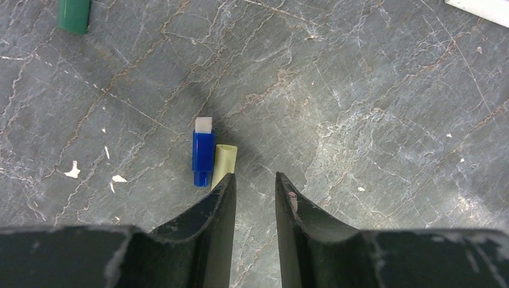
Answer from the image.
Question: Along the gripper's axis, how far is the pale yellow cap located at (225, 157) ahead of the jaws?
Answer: about 1.0 cm

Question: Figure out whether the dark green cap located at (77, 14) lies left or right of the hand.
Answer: left

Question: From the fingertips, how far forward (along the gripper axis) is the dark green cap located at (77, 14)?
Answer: about 4.9 cm

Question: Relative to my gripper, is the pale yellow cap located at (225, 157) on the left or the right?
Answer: left

